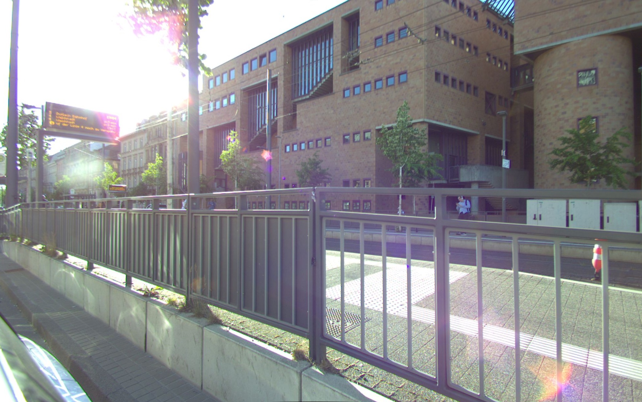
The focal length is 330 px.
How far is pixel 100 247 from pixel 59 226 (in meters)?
2.24

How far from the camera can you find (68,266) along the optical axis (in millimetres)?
4900

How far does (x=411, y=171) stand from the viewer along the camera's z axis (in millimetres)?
25154

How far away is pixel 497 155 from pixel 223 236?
108 feet

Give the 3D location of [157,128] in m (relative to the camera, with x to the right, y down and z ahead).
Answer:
(-28.46, -12.51, 60.10)

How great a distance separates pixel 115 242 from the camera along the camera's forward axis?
400cm

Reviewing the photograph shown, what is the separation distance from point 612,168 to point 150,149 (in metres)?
62.9

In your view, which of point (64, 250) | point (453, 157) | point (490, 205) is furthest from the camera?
point (490, 205)

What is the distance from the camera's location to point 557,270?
722 cm

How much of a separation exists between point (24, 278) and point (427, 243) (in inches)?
424

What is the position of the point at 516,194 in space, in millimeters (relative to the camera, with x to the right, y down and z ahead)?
(19578, -509, 32647)

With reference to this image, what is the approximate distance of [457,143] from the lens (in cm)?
3238

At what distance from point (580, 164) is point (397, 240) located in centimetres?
1448

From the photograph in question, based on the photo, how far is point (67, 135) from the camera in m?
8.35

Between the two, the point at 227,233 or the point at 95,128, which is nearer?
the point at 95,128

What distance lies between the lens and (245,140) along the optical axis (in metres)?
45.0

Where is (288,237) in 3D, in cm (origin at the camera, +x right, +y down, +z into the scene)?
(-130, 169, 1550)

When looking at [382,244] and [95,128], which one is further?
[382,244]

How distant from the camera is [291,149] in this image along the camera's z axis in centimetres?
3771

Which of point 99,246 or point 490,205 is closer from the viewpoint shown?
point 99,246

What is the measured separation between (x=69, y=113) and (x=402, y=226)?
12214 mm

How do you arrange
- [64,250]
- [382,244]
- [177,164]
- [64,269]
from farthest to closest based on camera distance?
[177,164]
[382,244]
[64,250]
[64,269]

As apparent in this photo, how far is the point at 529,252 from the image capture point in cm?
957
